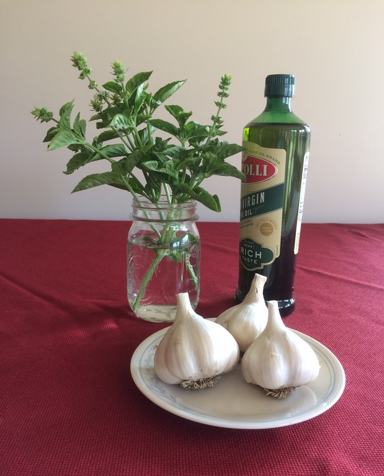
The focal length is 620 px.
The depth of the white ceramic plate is 53 centimeters.
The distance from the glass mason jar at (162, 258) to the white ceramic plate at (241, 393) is 19 centimeters.
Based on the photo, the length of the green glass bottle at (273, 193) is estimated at 24 centimeters.
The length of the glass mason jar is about 13 centimeters.
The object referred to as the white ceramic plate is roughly 17 centimeters long.
